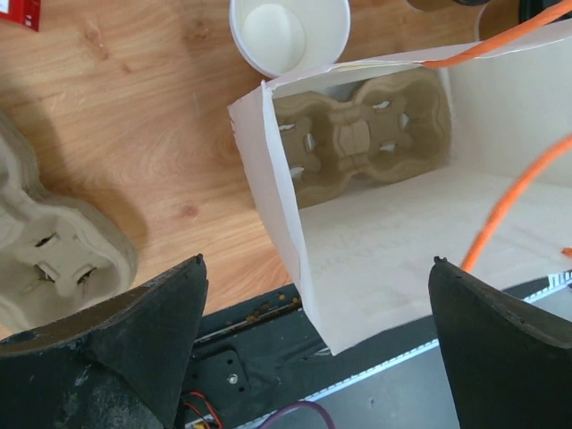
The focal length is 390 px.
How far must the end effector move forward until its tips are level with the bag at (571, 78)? 15.0 centimeters
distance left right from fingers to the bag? 16.5 centimeters to the right
